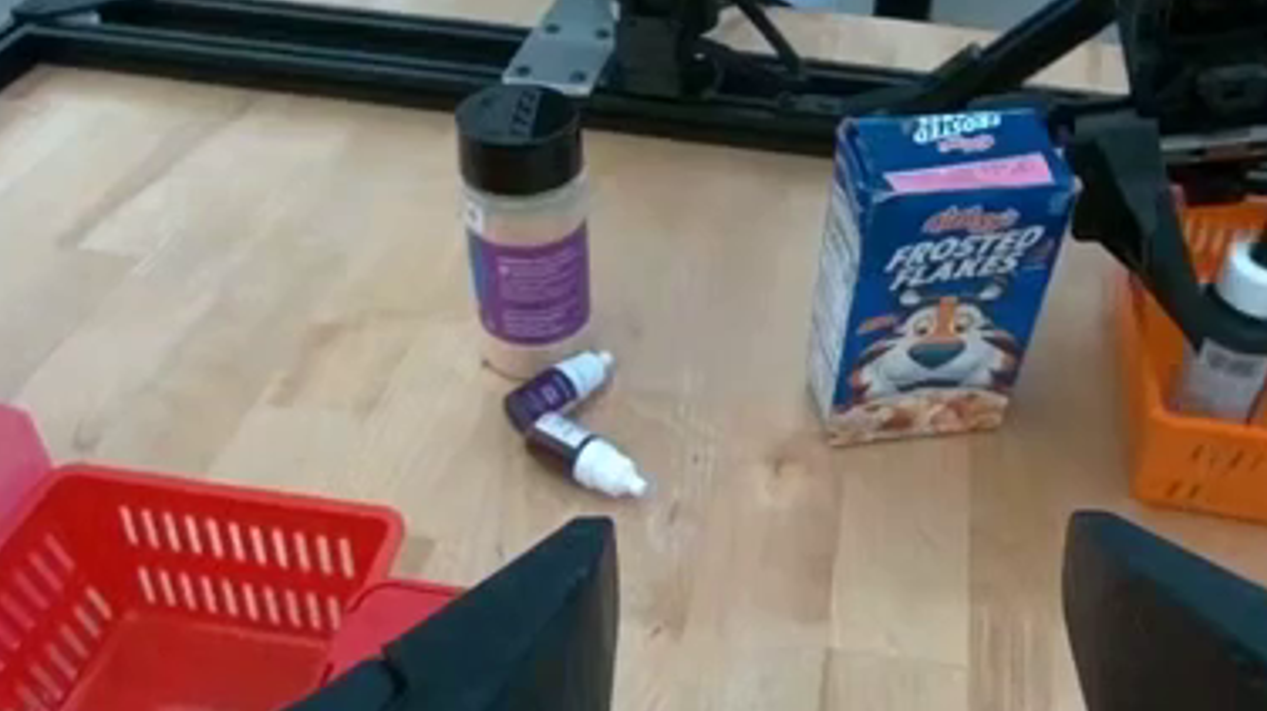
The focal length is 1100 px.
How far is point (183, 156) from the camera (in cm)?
55.9
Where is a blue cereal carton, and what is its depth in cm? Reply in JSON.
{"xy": [951, 193], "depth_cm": 35.3}
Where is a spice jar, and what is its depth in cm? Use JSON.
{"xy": [517, 119], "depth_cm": 38.6}
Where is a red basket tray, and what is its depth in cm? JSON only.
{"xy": [136, 631], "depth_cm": 34.8}
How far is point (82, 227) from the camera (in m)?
0.512
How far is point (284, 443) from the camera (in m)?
0.418
